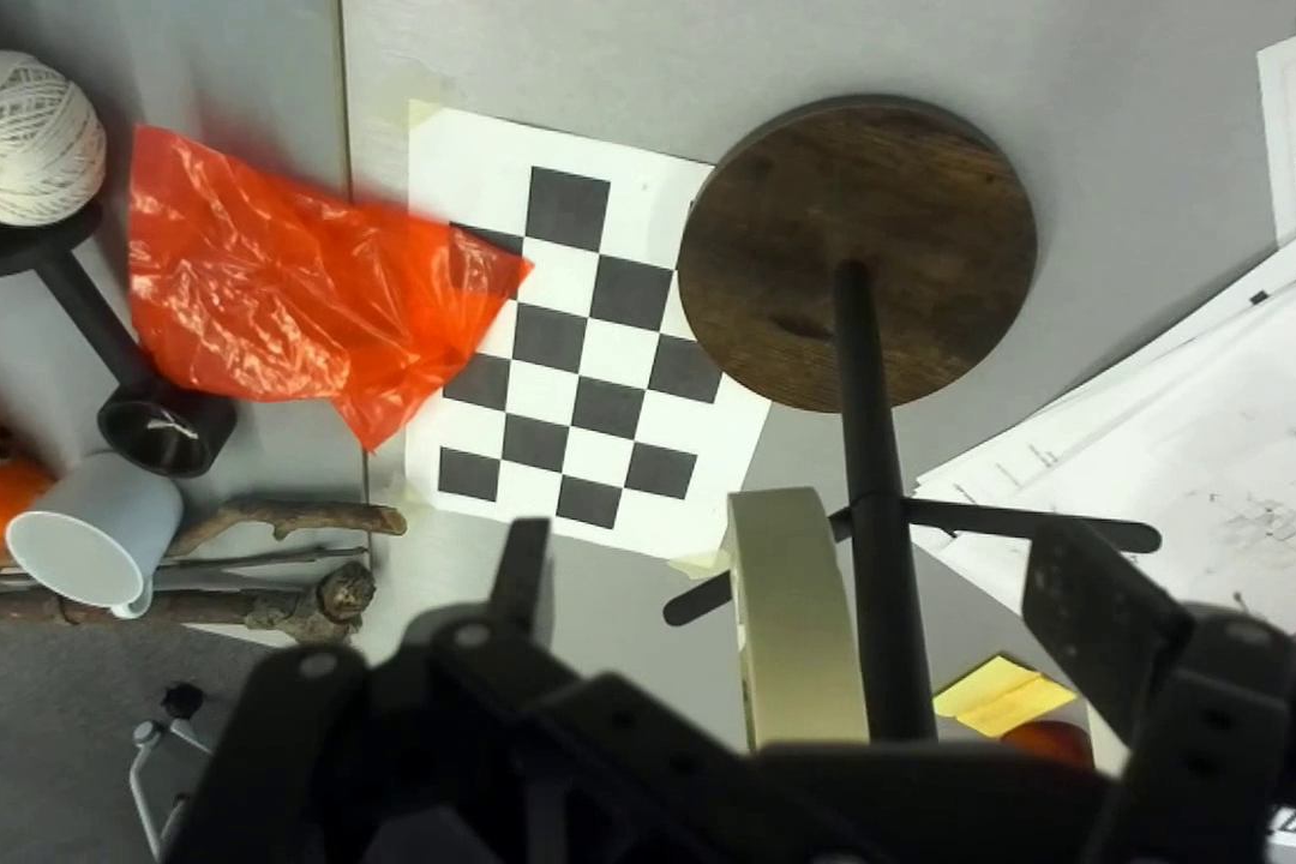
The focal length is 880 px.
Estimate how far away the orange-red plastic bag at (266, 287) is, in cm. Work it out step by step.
Physical size ≈ 18.4 cm
Opposite edges: (129, 240), (469, 358)
Size in pixels = √((469 − 129)² + (358 − 240)²) = 360 px
Depth = focal length × physical size / size in pixels = 880 × 18.4 / 360 = 45.0 cm
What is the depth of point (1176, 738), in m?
0.09
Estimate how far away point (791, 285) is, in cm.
43.4
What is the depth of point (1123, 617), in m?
0.13
